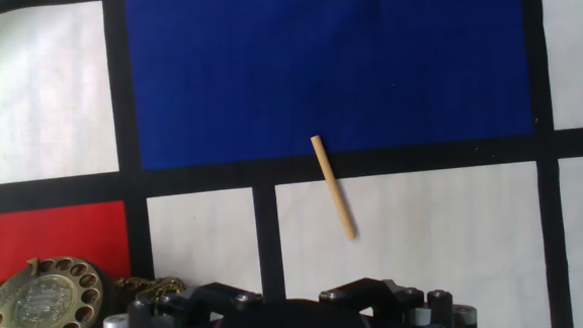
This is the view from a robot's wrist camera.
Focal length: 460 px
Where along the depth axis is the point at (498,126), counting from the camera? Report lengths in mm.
The point at (498,126) sits about 424 millimeters away.
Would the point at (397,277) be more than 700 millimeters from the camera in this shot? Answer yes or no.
no
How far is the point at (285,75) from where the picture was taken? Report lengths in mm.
422 millimeters from the camera.
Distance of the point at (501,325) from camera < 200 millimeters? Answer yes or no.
no
